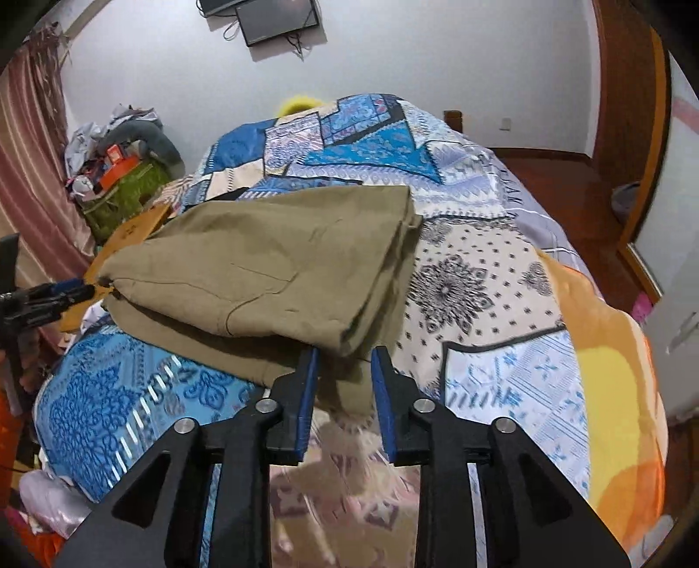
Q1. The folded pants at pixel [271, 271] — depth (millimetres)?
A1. 206 mm

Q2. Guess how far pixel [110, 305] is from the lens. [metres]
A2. 0.208 m

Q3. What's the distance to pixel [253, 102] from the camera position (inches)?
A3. 47.1 in

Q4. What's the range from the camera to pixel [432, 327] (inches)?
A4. 9.2 in

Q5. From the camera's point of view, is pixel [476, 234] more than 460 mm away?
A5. nope

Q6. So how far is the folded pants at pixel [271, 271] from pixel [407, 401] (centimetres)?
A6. 15.6 cm

